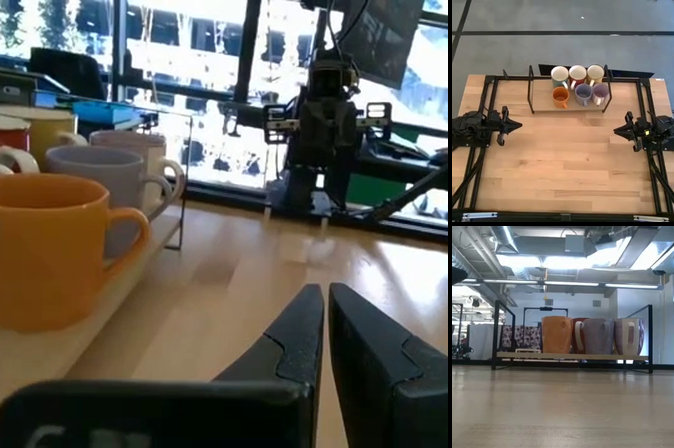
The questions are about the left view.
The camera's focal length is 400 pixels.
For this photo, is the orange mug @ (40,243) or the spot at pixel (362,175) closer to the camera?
the orange mug @ (40,243)
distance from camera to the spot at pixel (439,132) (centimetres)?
305.2 cm
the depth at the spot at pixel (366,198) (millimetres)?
1223 mm
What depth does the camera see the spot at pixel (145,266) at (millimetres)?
434 mm
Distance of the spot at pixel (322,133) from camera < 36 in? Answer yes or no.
yes
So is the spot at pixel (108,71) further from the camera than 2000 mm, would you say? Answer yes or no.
yes
